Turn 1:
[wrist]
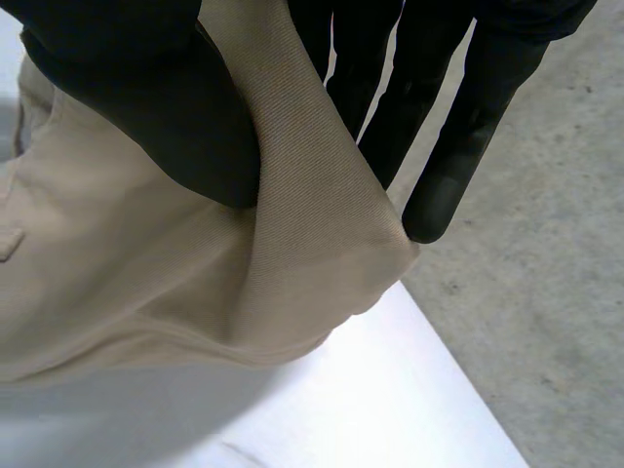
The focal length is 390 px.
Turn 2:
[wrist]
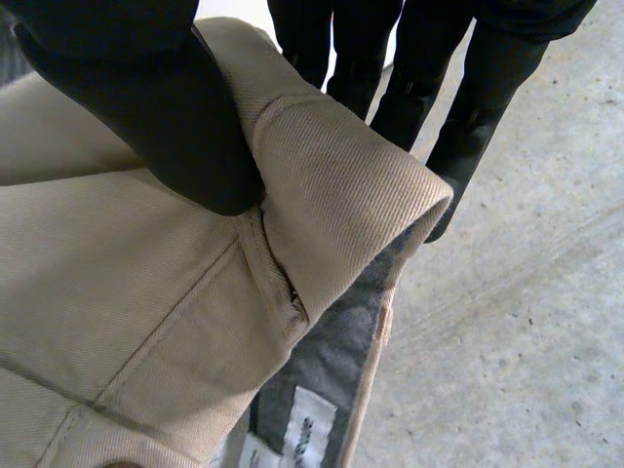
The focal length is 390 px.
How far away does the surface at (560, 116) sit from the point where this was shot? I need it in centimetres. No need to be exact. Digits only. 71
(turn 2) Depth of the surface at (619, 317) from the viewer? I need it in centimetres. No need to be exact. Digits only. 56
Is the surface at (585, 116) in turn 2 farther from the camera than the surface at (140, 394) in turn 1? yes
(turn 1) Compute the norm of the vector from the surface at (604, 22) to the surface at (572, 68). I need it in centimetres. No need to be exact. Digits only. 7
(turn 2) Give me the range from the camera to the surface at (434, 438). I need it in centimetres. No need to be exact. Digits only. 60
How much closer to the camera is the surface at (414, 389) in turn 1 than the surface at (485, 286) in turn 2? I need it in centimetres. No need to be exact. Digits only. 14
